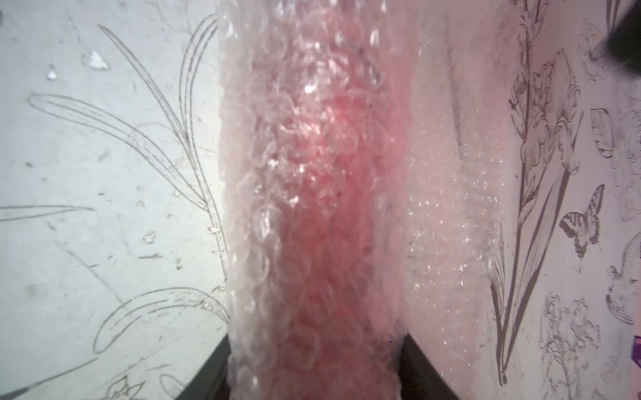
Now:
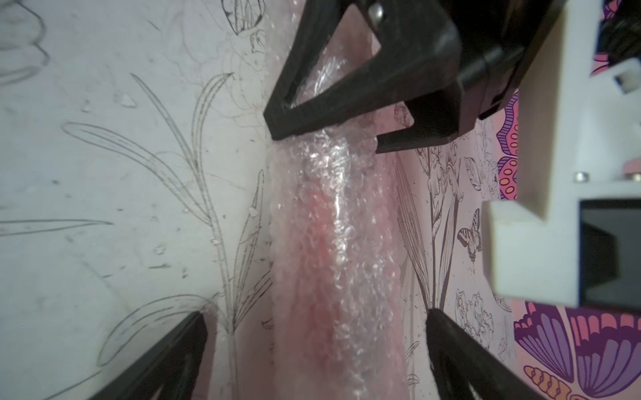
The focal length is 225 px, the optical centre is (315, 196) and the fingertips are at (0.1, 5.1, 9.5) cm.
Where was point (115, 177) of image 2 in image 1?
[92, 156]
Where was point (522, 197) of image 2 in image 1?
out of view
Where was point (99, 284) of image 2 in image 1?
[87, 273]
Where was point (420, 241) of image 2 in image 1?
[498, 229]
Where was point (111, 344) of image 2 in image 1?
[105, 334]
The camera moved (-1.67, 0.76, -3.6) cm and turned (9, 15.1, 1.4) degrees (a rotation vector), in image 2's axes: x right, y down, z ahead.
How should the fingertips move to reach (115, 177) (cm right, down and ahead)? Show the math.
In image 1: (92, 156)
Lens distortion: small
Corrected for the turn = (92, 156) rotated by (-9, -15.1, -1.4) degrees = (-66, 192)
Disparity in x = -66 − 115 = -181 px
Pixels from centre = -66 − 315 = -381 px
Depth = (focal length × move right − pixels from centre × move ahead) ÷ disparity = (225 × (-1.67) − (-381) × (-3.6)) ÷ (-181) = (-375.75 − 1371.6) ÷ (-181) = -1747.35 ÷ (-181) = 9.7 cm
Right of the camera = (x − centre x) × depth ÷ focal length = (115 − 315) × 9.7 ÷ 225 = -8.6 cm
Down from the camera = (y − centre y) × depth ÷ focal length = (177 − 196) × 9.7 ÷ 225 = -0.8 cm
Offset = (right, down, depth) − fingertips = (-8.6, -0.8, 9.7) − (0.1, 5.1, 9.5) = (-8.7, -5.9, 0.2) cm
Would the fingertips close on that exact spot? no
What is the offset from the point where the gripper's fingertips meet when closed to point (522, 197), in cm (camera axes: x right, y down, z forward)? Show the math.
In image 1: out of view, so can't triangulate
Depth by eye ≈ 8.4 cm
Right of the camera = (x − centre x) × depth ÷ focal length = (522 − 315) × 8.4 ÷ 225 = 7.7 cm
Down from the camera = (y − centre y) × depth ÷ focal length = (197 − 196) × 8.4 ÷ 225 = 0.0 cm
Offset = (right, down, depth) − fingertips = (7.7, 0.0, 8.4) − (0.1, 5.1, 9.5) = (7.6, -5.1, -1.1) cm
Would the fingertips close on that exact spot? no
